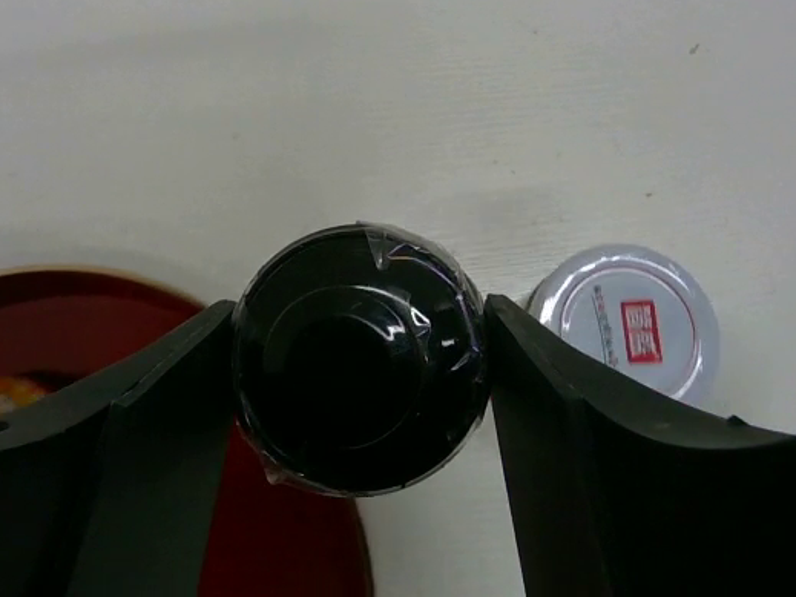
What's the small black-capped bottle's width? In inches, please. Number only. 1.9
